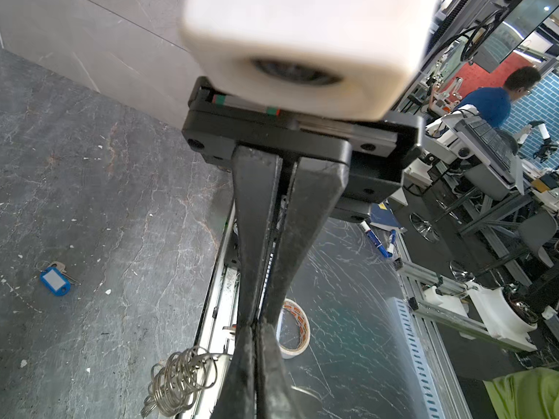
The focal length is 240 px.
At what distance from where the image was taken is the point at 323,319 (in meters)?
0.52

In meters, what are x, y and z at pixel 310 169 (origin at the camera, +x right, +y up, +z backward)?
(0.011, 0.014, -0.093)

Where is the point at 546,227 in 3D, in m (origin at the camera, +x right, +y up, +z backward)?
(2.159, -0.137, -2.212)

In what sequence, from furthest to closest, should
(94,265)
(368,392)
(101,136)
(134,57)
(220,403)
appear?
(134,57), (101,136), (368,392), (94,265), (220,403)

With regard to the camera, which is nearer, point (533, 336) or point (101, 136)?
point (101, 136)

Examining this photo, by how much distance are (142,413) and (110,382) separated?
0.06m

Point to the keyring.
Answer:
(180, 378)

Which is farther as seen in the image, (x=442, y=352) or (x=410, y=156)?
(x=442, y=352)

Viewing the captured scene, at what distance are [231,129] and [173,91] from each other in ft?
2.30

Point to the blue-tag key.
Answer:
[55, 281]

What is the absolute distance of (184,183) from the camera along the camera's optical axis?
569 mm

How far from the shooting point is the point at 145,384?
325mm

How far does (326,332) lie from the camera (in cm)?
51.1

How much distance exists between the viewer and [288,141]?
0.10 metres

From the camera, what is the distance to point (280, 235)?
3.79 inches

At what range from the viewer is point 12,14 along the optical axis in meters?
0.54

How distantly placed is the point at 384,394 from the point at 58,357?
536 mm

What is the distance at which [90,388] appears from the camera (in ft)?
0.97

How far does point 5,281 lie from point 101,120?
0.40 m
